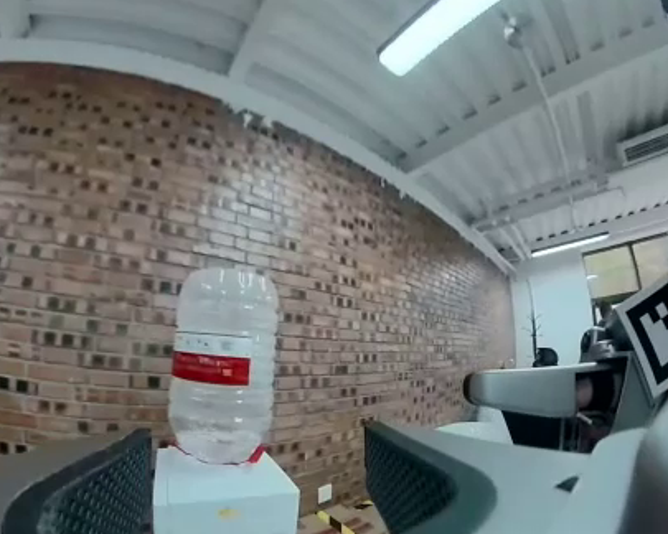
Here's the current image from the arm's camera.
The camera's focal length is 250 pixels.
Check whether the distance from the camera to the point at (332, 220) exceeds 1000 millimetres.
yes
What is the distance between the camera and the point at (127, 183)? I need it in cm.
77.0 centimetres
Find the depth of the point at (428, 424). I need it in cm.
172.3 centimetres
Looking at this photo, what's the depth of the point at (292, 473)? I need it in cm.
91.5 centimetres
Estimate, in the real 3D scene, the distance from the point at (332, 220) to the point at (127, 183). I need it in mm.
1074 millimetres
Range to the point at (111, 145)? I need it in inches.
29.5 inches
